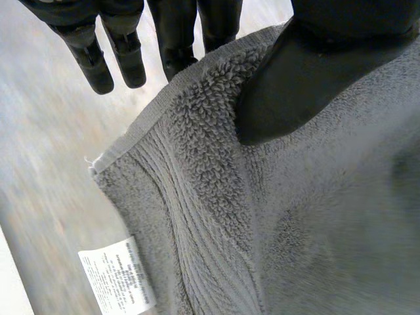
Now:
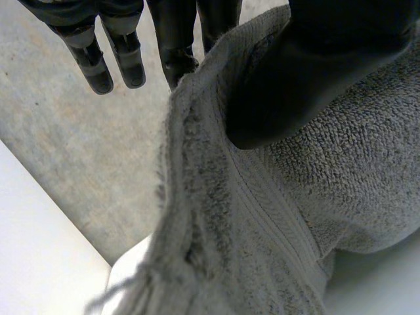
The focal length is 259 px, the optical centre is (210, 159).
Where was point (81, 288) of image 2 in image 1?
out of view
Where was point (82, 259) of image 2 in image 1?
out of view
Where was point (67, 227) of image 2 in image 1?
out of view
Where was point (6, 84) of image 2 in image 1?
out of view
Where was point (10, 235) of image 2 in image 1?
out of view
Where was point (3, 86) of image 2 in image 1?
out of view
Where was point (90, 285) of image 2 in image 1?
out of view
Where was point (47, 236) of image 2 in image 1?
out of view
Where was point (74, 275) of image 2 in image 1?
out of view
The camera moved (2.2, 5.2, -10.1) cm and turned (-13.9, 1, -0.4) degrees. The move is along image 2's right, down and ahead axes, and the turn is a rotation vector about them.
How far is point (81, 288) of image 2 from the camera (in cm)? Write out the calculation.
In image 1: out of view, so can't triangulate
Depth ≈ 56.0 cm
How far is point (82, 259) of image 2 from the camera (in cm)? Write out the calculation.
In image 1: out of view, so can't triangulate
Depth ≈ 63.5 cm
